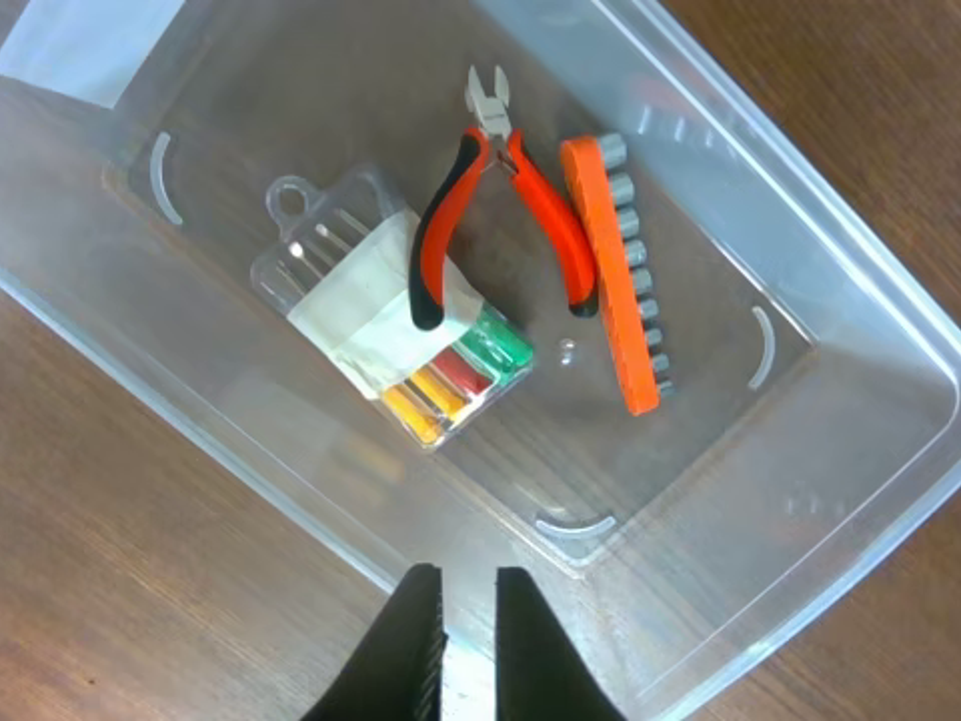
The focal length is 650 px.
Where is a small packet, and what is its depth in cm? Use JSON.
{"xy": [431, 373], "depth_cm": 27.5}
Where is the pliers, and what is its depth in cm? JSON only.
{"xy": [493, 141], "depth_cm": 27.2}
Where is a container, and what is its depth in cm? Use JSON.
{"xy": [105, 121], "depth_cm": 27.9}
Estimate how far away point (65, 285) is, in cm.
29.6
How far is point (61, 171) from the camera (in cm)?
28.3
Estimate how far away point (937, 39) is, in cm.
26.8
